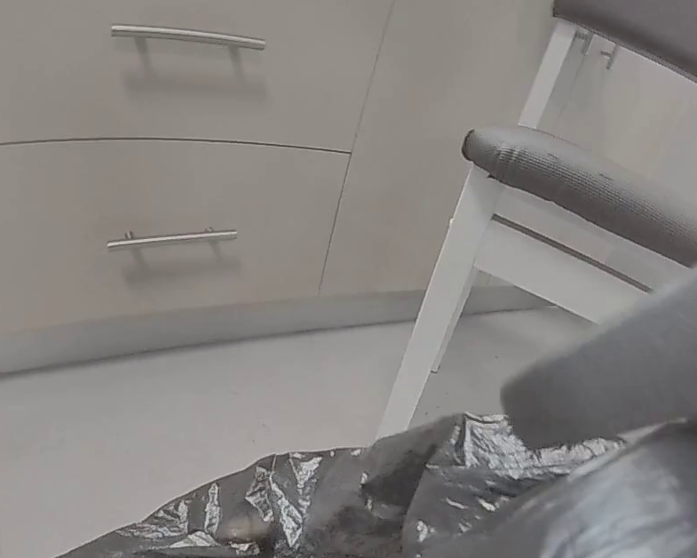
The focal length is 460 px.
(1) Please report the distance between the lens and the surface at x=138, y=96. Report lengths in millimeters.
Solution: 460 mm
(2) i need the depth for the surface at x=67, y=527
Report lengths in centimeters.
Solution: 40.6 cm
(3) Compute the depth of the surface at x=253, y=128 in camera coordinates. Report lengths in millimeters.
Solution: 541 mm
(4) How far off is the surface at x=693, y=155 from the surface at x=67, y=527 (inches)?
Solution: 50.8 in
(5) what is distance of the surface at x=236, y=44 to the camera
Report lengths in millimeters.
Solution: 459 mm
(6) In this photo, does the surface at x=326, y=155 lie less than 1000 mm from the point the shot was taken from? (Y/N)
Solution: Y
